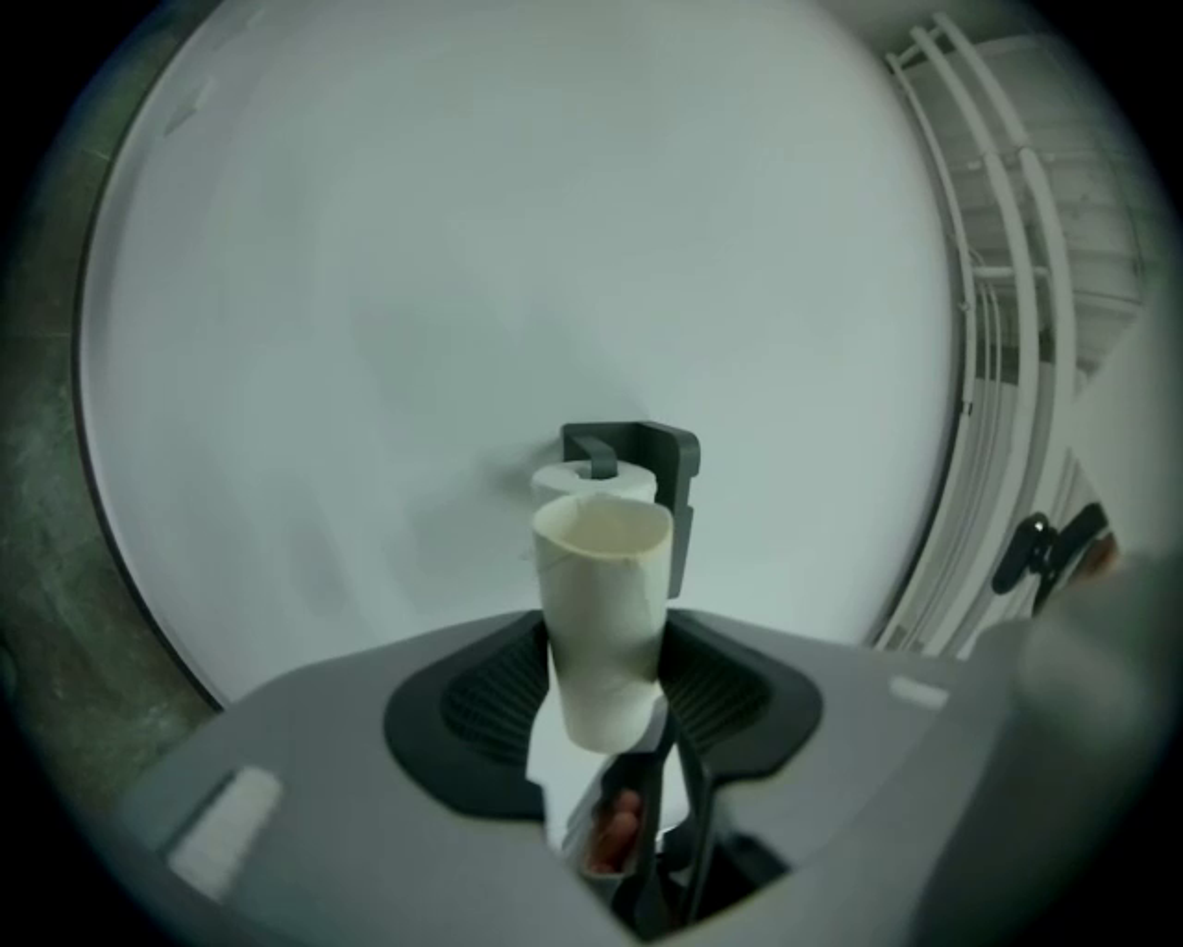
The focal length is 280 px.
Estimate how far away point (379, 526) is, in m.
0.244
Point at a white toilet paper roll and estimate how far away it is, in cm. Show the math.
Location: (557, 481)
Edges: (531, 485), (655, 479)
Size in the image = √((655 - 531)² + (485 - 479)²) = 124 px
Real size ≈ 9.3 cm
Distance from the camera = focal length · real size / size in the image = 280 · 9.3 / 124 = 21.0 cm
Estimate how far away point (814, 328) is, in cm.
31.1
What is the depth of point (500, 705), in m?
0.072
